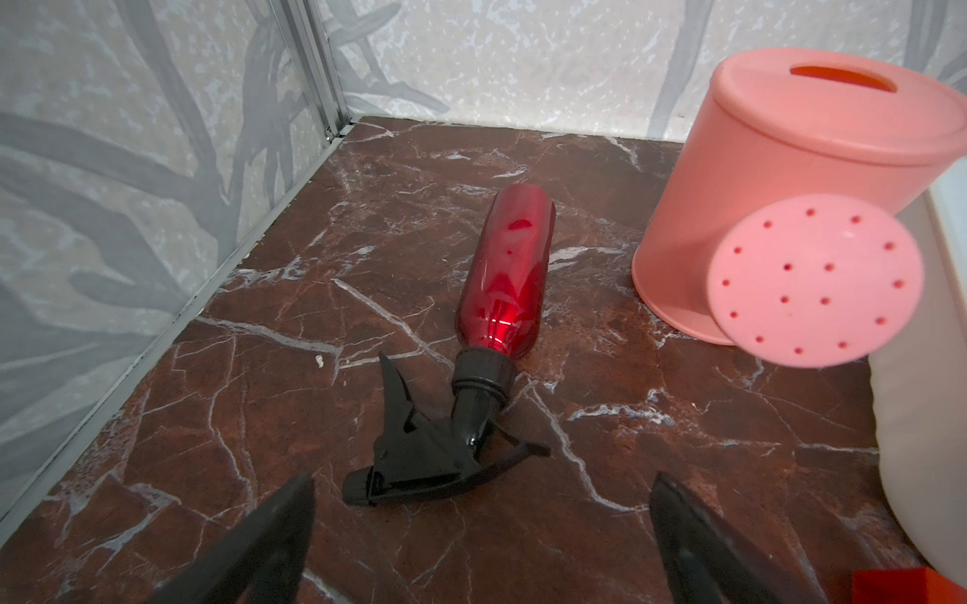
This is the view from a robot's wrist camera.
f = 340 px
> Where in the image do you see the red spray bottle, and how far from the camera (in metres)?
505,267, 0.188 metres
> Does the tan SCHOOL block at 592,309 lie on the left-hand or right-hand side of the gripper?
No tan SCHOOL block in view, so I can't say.
